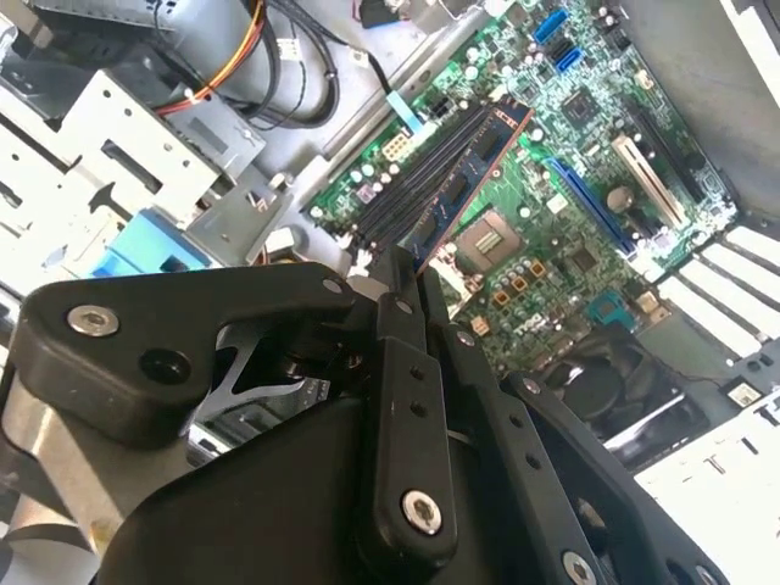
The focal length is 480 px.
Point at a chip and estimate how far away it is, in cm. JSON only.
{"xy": [580, 109], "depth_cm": 33.9}
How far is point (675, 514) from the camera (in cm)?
54.5
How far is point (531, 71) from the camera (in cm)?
32.9
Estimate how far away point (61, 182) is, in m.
0.214
